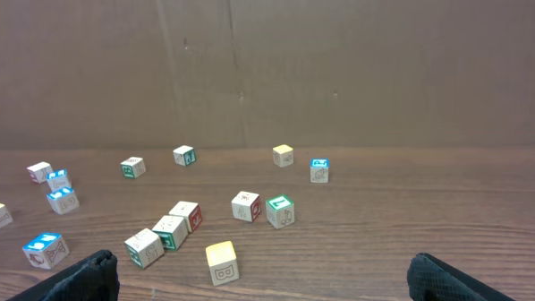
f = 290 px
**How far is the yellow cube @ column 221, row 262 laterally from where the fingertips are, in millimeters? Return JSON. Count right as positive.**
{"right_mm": -53}

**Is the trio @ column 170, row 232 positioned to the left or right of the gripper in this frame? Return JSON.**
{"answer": "left"}

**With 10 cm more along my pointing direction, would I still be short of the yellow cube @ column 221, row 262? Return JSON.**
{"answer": true}

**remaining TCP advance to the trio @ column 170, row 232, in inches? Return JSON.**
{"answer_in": 8.5}

